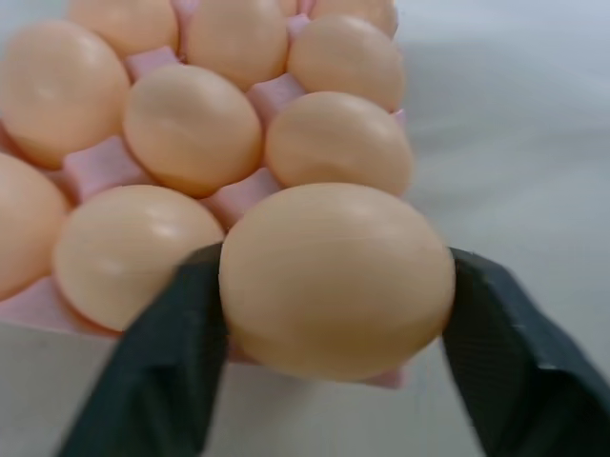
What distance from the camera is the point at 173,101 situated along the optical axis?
0.103 m

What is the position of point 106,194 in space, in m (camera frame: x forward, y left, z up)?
(0.091, 0.048, 0.009)

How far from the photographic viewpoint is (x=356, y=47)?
12.1 cm

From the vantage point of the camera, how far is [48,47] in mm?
107

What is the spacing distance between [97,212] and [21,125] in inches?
1.93

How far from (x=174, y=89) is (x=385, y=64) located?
0.068m

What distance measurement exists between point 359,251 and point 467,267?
0.082 ft

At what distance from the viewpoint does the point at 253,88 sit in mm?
126

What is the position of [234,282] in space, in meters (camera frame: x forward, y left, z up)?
(0.073, 0.014, -0.010)

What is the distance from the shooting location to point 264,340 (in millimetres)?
72

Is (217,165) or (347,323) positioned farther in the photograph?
(217,165)

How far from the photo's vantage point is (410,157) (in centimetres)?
11.5

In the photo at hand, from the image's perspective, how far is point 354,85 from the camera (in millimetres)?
120

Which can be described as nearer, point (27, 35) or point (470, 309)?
point (470, 309)

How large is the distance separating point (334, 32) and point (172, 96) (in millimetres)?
58

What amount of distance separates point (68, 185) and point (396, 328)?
100 millimetres

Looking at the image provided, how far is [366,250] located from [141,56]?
109 mm

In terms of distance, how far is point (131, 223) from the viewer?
0.084 meters

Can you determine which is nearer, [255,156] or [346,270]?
[346,270]

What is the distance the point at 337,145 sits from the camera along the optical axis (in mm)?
103

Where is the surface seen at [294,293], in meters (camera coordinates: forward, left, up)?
(0.068, 0.002, -0.011)
